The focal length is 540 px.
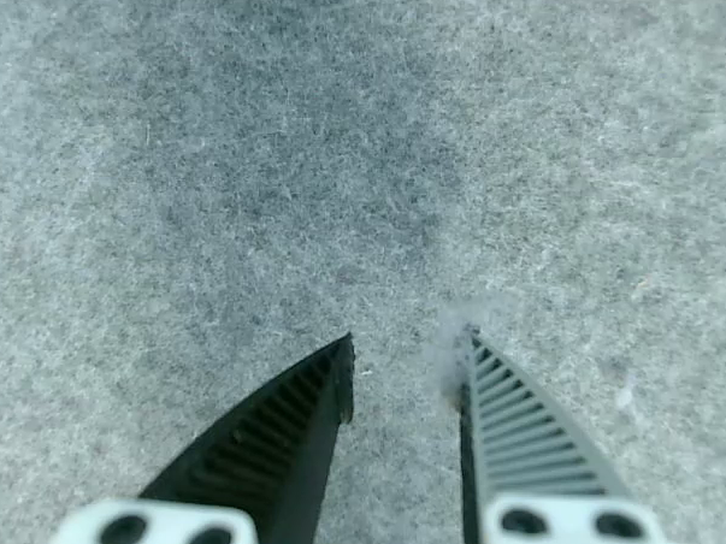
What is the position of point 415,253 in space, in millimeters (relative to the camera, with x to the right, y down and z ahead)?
(16, -6, 161)

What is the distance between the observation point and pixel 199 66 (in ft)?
0.548

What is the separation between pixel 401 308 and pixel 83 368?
10.2cm

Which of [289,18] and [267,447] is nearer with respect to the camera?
[267,447]

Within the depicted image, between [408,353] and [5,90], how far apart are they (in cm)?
15.2

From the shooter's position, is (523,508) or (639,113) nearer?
(523,508)

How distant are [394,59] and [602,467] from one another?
124mm

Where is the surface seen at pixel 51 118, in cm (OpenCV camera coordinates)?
(-9.8, -4.8, 17.2)

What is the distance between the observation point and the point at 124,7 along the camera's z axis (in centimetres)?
16.9

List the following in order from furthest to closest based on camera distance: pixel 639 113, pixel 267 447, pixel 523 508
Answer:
1. pixel 639 113
2. pixel 267 447
3. pixel 523 508

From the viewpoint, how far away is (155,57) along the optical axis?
0.168 meters

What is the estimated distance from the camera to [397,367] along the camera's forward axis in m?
0.162

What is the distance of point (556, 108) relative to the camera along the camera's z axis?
6.16 inches

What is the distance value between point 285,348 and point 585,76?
11.8 centimetres

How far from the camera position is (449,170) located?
0.524 ft

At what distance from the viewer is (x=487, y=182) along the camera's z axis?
15.9cm

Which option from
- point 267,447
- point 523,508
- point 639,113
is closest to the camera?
point 523,508

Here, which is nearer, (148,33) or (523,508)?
(523,508)

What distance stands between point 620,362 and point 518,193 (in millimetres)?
57

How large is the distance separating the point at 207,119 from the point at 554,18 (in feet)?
0.348

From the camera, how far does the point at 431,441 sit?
0.161m

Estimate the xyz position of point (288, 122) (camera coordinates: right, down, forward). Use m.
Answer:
(-0.022, -0.045, 0.164)

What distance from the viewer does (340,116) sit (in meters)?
0.163
